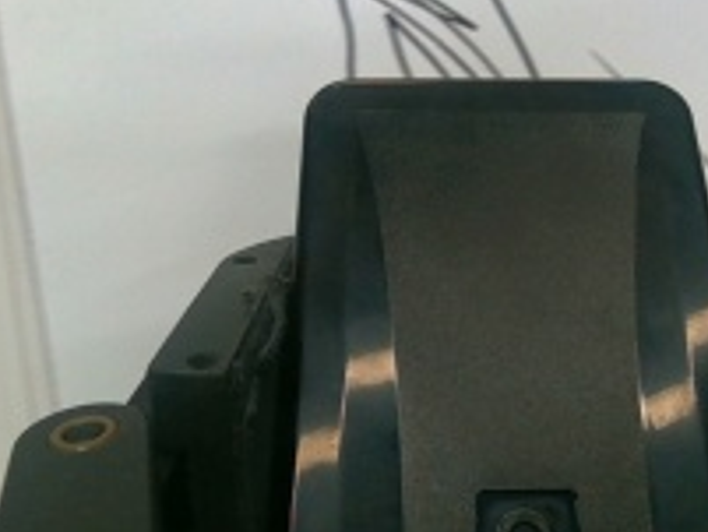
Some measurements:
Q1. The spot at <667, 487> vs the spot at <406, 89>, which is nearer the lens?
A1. The spot at <667, 487>.

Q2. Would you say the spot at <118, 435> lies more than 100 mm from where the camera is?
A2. No.

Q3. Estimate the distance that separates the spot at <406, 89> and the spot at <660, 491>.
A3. 52 mm.

